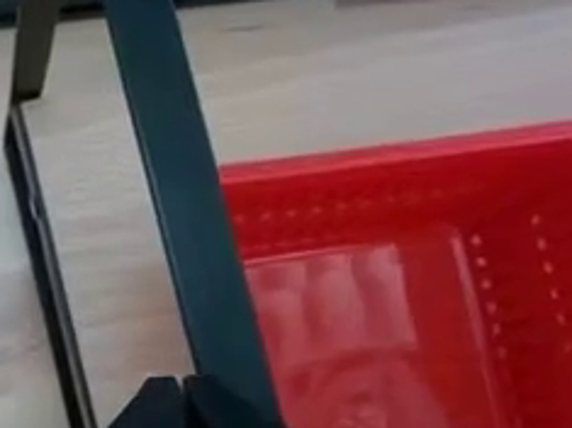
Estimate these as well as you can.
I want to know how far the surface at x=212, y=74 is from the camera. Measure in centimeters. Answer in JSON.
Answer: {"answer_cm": 31.9}
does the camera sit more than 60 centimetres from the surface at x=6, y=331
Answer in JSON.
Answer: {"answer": false}
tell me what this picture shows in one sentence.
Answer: a close-up of dark gripper-like bars in front of a shiny red plastic container with rows of small holes, on a pale surface.
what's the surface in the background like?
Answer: it's a pale, light-coloured surface that looks like wood.
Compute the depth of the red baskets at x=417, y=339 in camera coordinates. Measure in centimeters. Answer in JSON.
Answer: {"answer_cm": 28.8}
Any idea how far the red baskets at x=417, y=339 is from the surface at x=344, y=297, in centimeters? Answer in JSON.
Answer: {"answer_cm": 2.9}
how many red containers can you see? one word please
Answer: one
